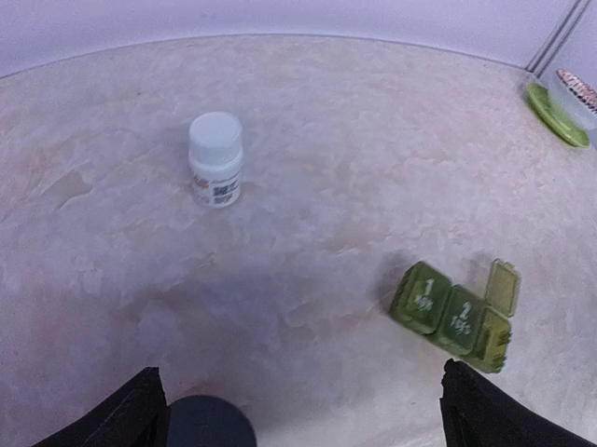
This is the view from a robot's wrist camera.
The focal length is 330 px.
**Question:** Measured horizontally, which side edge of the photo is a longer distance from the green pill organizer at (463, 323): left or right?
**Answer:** left

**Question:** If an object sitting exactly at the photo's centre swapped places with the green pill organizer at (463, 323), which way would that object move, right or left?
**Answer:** right

